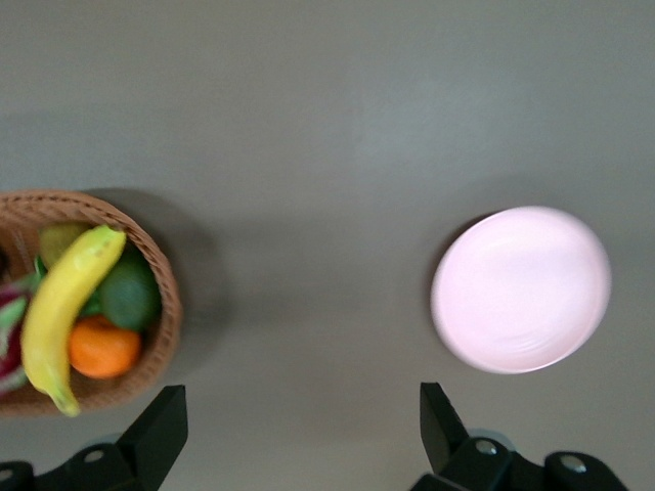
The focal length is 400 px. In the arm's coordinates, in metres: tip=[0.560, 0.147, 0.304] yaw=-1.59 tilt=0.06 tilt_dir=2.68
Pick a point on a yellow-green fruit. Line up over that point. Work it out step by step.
Yellow-green fruit: pixel (57, 235)
Spot straight below the gripper: (324, 253)
Offset right in the picture ≈ -0.280 m
Offset up in the picture ≈ 0.031 m
Picture right, in the arm's axes = (cos(yaw), sin(yaw)) = (cos(-1.59), sin(-1.59)) = (-0.019, -1.000)
Picture up, in the arm's axes = (-sin(yaw), cos(yaw)) = (1.000, -0.019)
Move = offset right × picture right + offset up × picture up = -0.280 × (-0.019, -1.000) + 0.031 × (1.000, -0.019) = (0.036, 0.279) m
Goal = tip + move = (0.560, 0.147) + (0.036, 0.279) = (0.596, 0.426) m
Length of the move = √(0.036² + 0.279²) = 0.281 m
Lined up already (within 0.02 m)? 0.281 ≥ 0.02, so no
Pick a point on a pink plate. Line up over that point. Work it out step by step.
Pink plate: pixel (522, 283)
Spot straight below the gripper: (324, 253)
Offset right in the picture ≈ 0.236 m
Offset up in the picture ≈ -0.037 m
Picture right, in the arm's axes = (cos(yaw), sin(yaw)) = (cos(-1.59), sin(-1.59)) = (-0.019, -1.000)
Picture up, in the arm's axes = (-sin(yaw), cos(yaw)) = (1.000, -0.019)
Move = offset right × picture right + offset up × picture up = 0.236 × (-0.019, -1.000) + (-0.037) × (1.000, -0.019) = (-0.041, -0.235) m
Goal = tip + move = (0.560, 0.147) + (-0.041, -0.235) = (0.519, -0.088) m
Length of the move = √((-0.041)² + (-0.235)²) = 0.239 m
Lined up already (within 0.02 m)? 0.239 ≥ 0.02, so no
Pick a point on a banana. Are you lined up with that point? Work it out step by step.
Banana: pixel (69, 283)
Spot straight below the gripper: (324, 253)
Offset right in the picture ≈ -0.249 m
Offset up in the picture ≈ -0.012 m
Picture right, in the arm's axes = (cos(yaw), sin(yaw)) = (cos(-1.59), sin(-1.59)) = (-0.019, -1.000)
Picture up, in the arm's axes = (-sin(yaw), cos(yaw)) = (1.000, -0.019)
Move = offset right × picture right + offset up × picture up = -0.249 × (-0.019, -1.000) + (-0.012) × (1.000, -0.019) = (-0.007, 0.249) m
Goal = tip + move = (0.560, 0.147) + (-0.007, 0.249) = (0.553, 0.396) m
Length of the move = √((-0.007)² + 0.249²) = 0.249 m
Lined up (within 0.02 m)? 0.249 ≥ 0.02, so no
